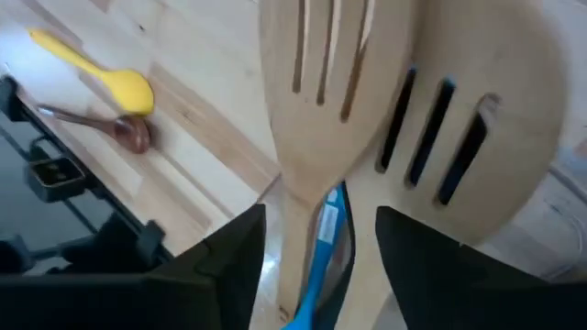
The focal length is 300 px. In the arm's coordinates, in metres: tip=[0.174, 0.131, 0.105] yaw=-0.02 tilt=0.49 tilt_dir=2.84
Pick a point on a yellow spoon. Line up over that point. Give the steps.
Yellow spoon: pixel (127, 83)
Spot straight below the gripper: (341, 199)
Gap right in the image ≈ -0.260 m
Gap up in the image ≈ 0.057 m
Image right, in the arm's axes = (cos(yaw), sin(yaw)) = (cos(-0.02), sin(-0.02)) = (1.000, -0.020)
Image up, in the arm's axes = (-sin(yaw), cos(yaw)) = (0.020, 1.000)
Move = gap right · image right + gap up · image up = -0.260 · (1.000, -0.020) + 0.057 · (0.020, 1.000) = (-0.259, 0.062) m
Target = tip + move = (0.174, 0.131) + (-0.259, 0.062) = (-0.085, 0.193) m
Length of the move = √((-0.259)² + 0.062²) = 0.266 m
Lined up before the move (within 0.02 m)? 0.266 ≥ 0.02, so no
